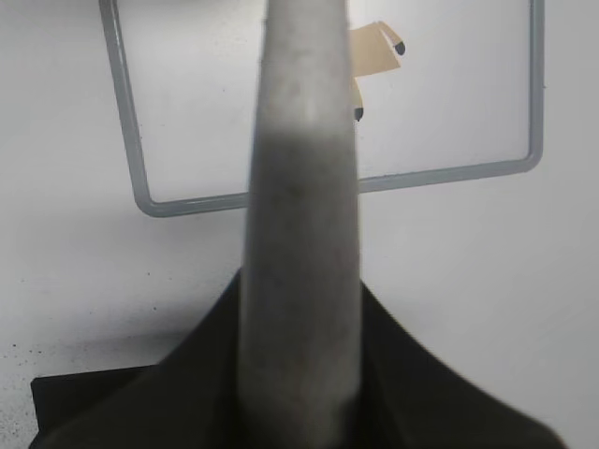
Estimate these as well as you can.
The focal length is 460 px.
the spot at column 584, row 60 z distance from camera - 25 cm
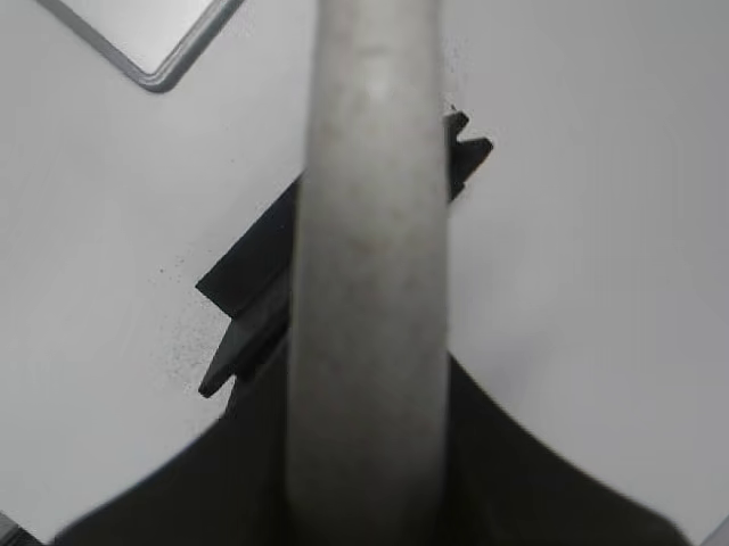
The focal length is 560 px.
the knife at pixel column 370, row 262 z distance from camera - 7 cm
